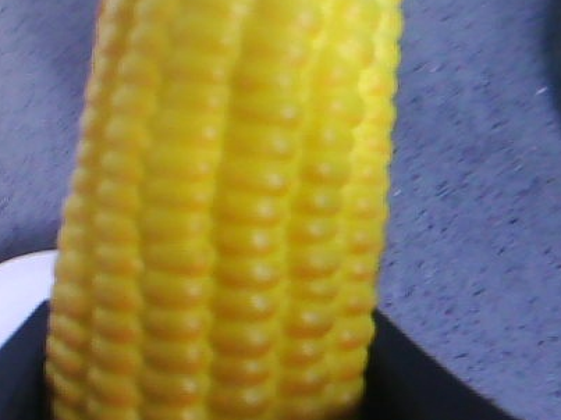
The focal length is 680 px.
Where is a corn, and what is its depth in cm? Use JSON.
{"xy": [210, 327], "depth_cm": 8.1}
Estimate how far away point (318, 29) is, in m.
0.080
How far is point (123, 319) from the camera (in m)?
0.082
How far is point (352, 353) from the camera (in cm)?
8.9
